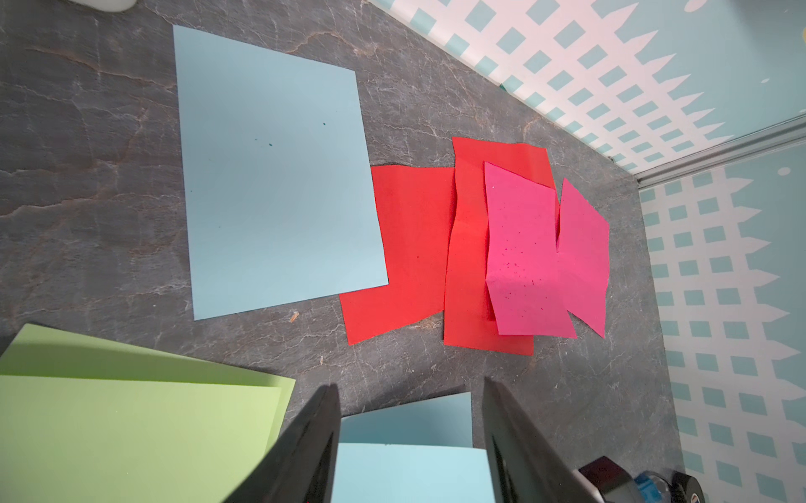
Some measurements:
Please estimate the fingertips' distance from the light blue sheet near (x=390, y=474).
It measures 18.1cm.
From the jaws, how far left or right is the light blue paper near (x=283, y=231)?
Around 10.0cm to the left.
In the approach direction, what's the distance between the fingertips and the light blue paper near (x=283, y=231)?
Approximately 14.6cm.
